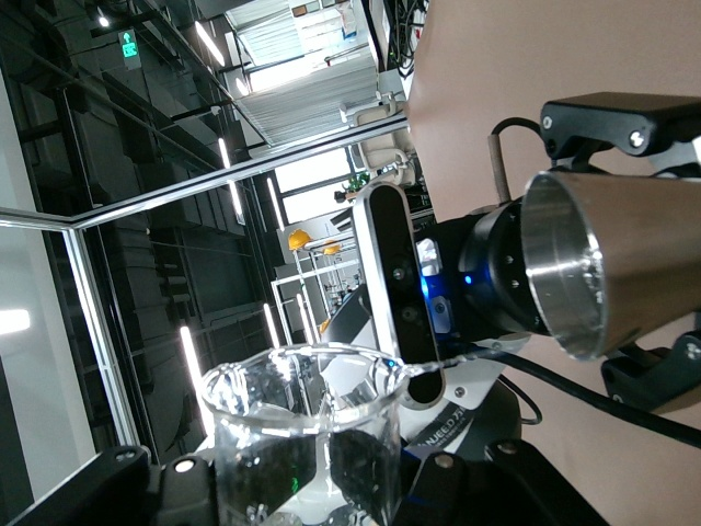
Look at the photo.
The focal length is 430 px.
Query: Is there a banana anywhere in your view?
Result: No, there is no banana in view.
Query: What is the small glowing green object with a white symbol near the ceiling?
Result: An exit sign
Query: Depth to the spot at [524, 71], please. I need it in millimeters. Roughly is fine. Don't use digits.
Result: Four hundred eighty-four millimetres
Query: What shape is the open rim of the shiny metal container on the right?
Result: Round
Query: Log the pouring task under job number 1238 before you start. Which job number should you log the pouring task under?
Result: Job number 1238
Query: Hey, which is nearer the camera, the cup at pixel [613, 263] or the spot at [546, 91]?
Result: The cup at pixel [613, 263]
